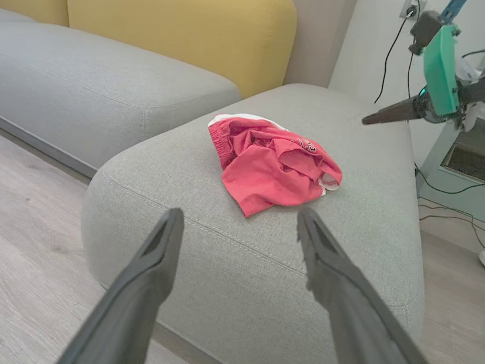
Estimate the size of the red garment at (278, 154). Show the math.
True size ≈ 14.8 cm
Edges: (223, 170), (317, 143)
Size in the image = √((317 - 223)² + (170 - 143)²) = 98 px
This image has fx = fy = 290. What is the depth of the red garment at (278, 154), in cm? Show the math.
Distance = focal length × true size / size in the image = 290 × 14.8 / 98 = 43.8 cm
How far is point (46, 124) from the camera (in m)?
0.894
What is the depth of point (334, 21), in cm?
116.5
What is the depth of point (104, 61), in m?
0.938
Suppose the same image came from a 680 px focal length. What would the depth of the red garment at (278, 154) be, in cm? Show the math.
Distance = focal length × true size / size in the image = 680 × 14.8 / 98 = 102.7 cm
